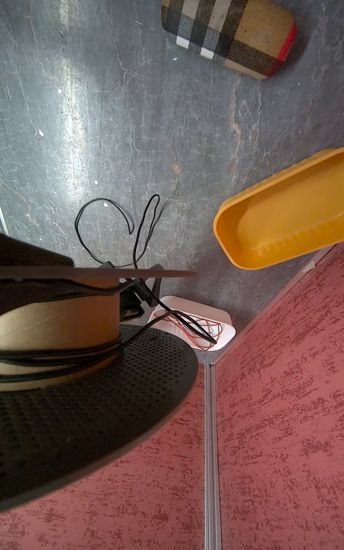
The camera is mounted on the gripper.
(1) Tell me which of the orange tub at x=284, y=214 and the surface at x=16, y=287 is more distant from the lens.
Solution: orange tub at x=284, y=214
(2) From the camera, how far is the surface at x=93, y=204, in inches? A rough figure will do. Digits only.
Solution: 17
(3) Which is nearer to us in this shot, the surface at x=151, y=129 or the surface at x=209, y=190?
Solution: surface at x=151, y=129
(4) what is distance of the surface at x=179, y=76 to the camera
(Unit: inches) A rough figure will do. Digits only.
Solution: 12
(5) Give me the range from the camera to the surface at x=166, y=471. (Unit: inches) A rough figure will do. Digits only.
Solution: 25
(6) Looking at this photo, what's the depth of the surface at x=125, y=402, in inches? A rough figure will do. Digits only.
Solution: 4
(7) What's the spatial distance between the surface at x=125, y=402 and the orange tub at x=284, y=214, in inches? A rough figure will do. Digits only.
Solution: 17
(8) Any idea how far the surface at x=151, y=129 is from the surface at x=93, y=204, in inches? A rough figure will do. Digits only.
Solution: 8
